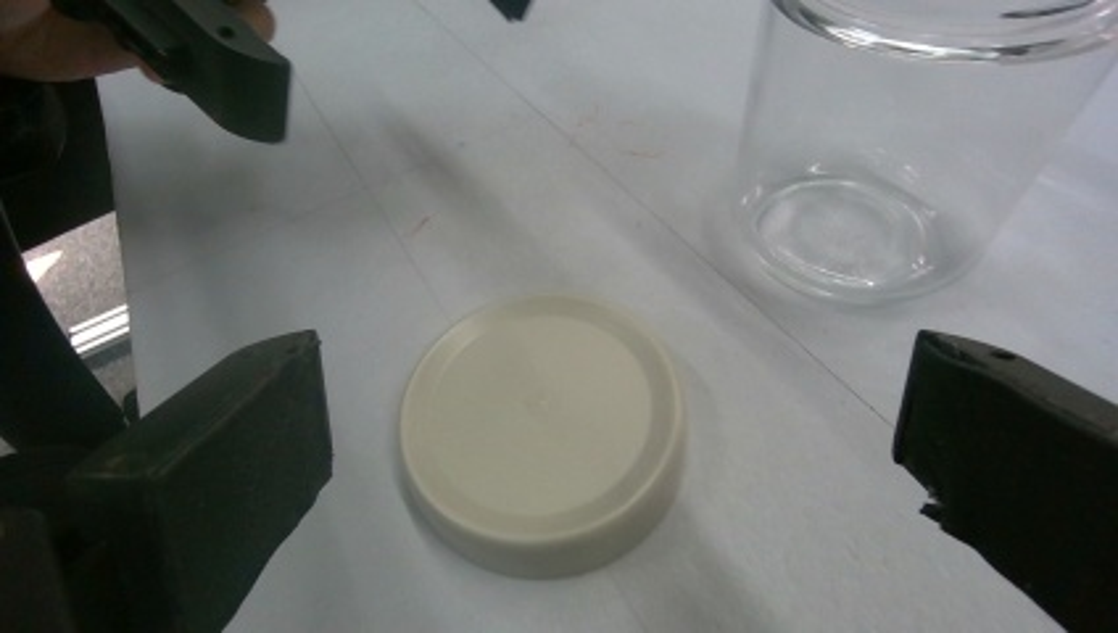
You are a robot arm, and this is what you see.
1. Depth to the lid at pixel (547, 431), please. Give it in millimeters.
The depth is 157 millimeters.
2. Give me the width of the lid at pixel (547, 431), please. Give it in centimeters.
Roughly 7.6 centimeters.
